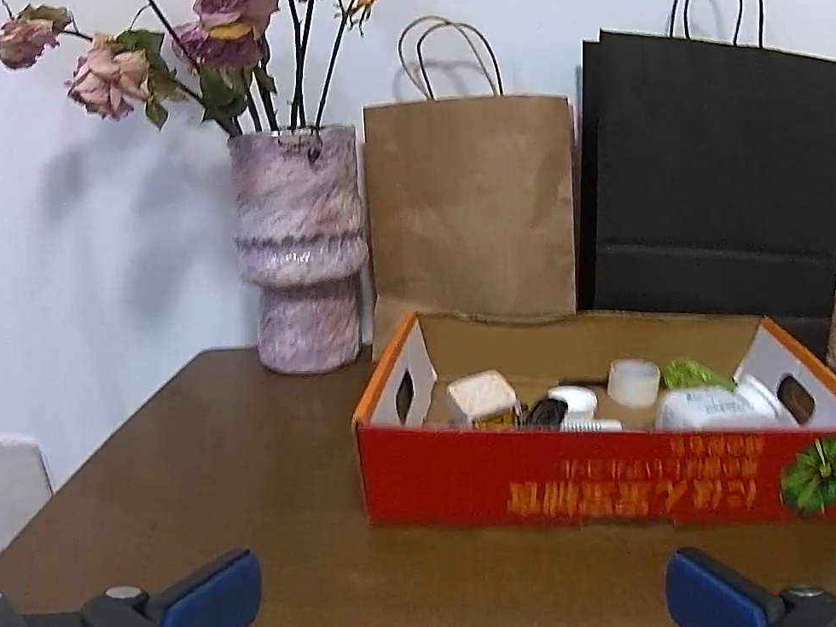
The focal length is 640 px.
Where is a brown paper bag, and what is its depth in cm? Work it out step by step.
Pixel: (469, 203)
Endpoints: (366, 188), (572, 179)
Size in the image = sqrt((572 - 366)^2 + (188 - 179)^2) = 206 px
Physical size: about 21.0 cm
Distance from the camera = focal length * physical size / size in the image = 640 * 21.0 / 206 = 65.2 cm
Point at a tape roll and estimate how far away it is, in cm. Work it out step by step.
Pixel: (633, 382)
Endpoints: (607, 385), (660, 385)
Size in the image = 660 - 607 = 53 px
Physical size: about 4.8 cm
Distance from the camera = focal length * physical size / size in the image = 640 * 4.8 / 53 = 58.0 cm
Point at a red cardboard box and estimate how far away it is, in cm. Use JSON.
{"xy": [606, 493], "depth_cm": 37.3}
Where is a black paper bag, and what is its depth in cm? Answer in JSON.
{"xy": [712, 177], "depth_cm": 53.9}
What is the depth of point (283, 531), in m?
0.390
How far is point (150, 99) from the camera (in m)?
0.471
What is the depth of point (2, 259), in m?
0.711
